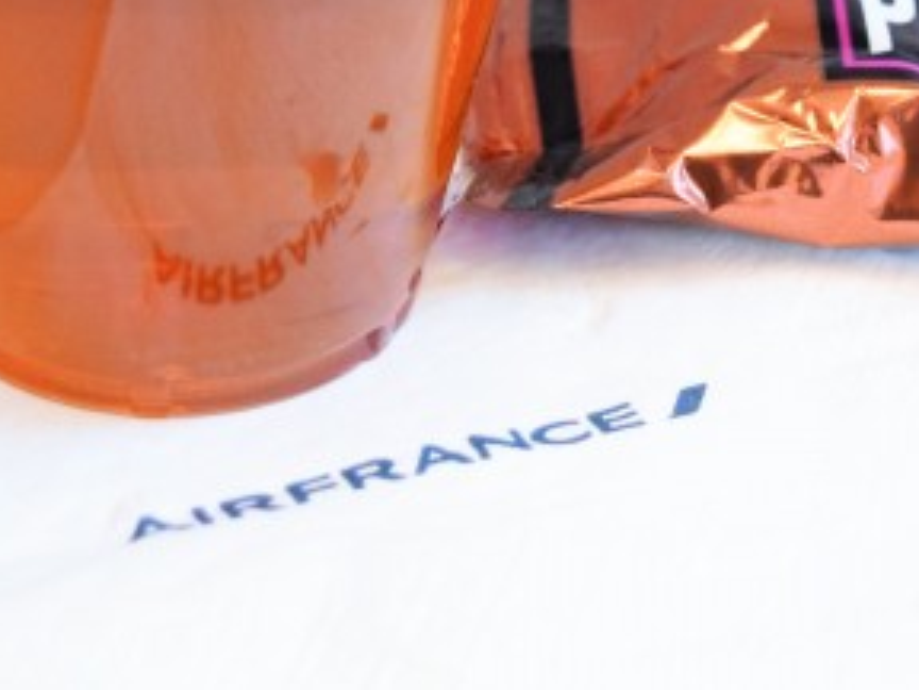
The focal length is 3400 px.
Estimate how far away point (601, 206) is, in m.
0.342
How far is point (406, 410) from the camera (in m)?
0.321
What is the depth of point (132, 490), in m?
0.308
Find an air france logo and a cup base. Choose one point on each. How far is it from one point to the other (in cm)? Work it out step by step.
Air france logo: pixel (419, 461), depth ~ 31.4 cm
Cup base: pixel (170, 381), depth ~ 31.7 cm
Difference in the image plane ~ 2.4 cm
Depth difference = 31.7 - 31.4 = 0.3 cm
Distance = sqrt(difference in the image plane**2 + depth difference**2) = sqrt(2.4**2 + 0.3**2) = 2.4 cm
